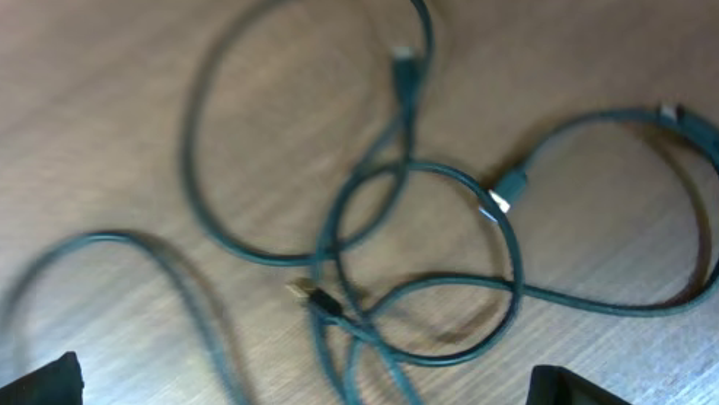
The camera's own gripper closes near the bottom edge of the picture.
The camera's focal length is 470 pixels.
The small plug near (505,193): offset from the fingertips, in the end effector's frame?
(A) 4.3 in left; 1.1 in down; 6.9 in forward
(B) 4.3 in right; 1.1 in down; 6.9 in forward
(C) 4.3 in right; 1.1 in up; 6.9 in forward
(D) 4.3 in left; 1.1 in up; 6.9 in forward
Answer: (B)
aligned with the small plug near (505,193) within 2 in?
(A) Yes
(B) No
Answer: (B)
